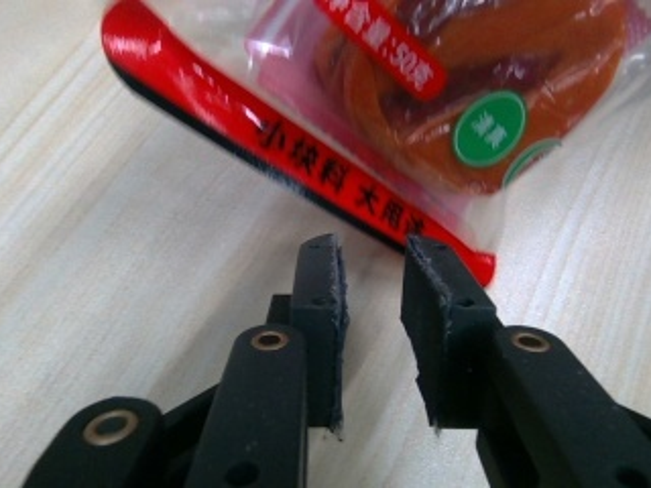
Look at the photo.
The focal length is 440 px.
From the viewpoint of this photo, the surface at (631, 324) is 5.5 inches away.
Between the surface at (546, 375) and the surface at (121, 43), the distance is 3.5 inches.
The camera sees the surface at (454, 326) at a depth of 2.8 inches.
